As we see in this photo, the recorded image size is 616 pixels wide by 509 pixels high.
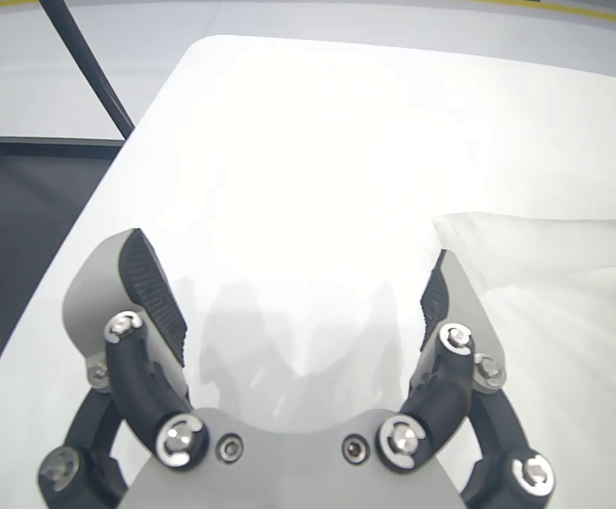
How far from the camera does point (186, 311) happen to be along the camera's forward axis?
169 millimetres

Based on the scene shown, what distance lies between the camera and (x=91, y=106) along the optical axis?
1139mm

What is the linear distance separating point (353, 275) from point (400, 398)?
0.068 meters

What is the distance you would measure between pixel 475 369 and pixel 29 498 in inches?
7.88

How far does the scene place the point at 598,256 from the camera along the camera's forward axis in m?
0.186

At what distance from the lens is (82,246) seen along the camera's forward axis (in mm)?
186

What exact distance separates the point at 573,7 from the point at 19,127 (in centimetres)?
298.5

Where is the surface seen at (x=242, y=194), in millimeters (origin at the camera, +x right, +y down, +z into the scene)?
(-45, -42, 205)

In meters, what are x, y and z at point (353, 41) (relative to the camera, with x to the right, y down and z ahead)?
(0.221, -1.034, 1.382)

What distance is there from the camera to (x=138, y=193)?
0.205 metres

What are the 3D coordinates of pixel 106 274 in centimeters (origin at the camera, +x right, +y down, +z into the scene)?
(-5.7, 0.6, 8.1)

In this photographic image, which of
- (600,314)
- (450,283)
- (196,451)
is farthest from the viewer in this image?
(600,314)

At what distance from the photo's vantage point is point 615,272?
181 millimetres

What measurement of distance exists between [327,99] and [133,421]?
0.838 feet

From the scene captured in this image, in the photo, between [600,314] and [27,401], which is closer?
[27,401]

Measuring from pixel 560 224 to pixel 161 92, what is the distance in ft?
1.083

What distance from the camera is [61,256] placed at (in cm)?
18.2

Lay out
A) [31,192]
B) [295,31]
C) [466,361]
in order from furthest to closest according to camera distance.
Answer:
[295,31]
[31,192]
[466,361]

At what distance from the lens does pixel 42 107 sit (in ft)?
3.737

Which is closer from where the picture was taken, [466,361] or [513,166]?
[466,361]

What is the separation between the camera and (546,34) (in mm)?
1450

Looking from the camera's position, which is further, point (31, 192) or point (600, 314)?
point (31, 192)

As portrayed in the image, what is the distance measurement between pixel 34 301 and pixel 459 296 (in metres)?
0.229
